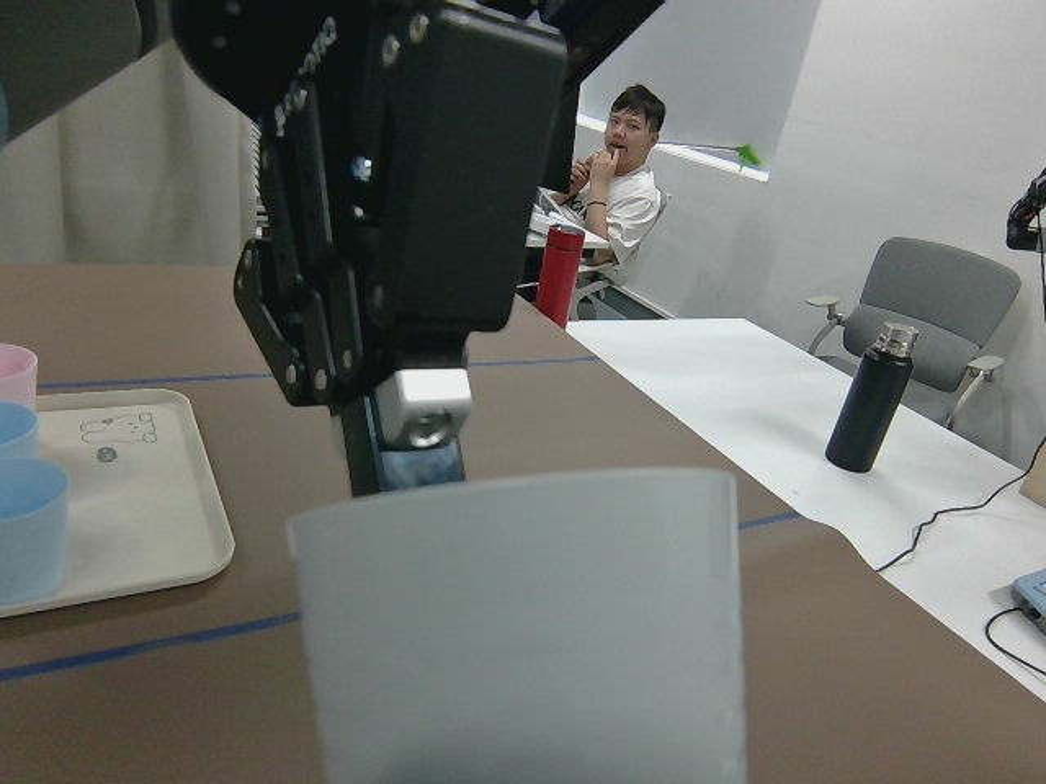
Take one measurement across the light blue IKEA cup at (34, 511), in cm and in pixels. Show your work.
Physical size: about 9.6 cm
Opposite edges: (34, 459), (34, 600)
Size in pixels = 600 - 459 = 141 px
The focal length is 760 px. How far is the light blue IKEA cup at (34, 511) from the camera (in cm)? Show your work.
Distance = focal length * physical size / size in pixels = 760 * 9.6 / 141 = 51.7 cm
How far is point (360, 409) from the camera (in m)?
0.182
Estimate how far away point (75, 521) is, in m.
0.602
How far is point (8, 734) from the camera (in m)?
0.428
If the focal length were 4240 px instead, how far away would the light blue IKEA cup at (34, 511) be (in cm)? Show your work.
Distance = focal length * physical size / size in pixels = 4240 * 9.6 / 141 = 288.7 cm
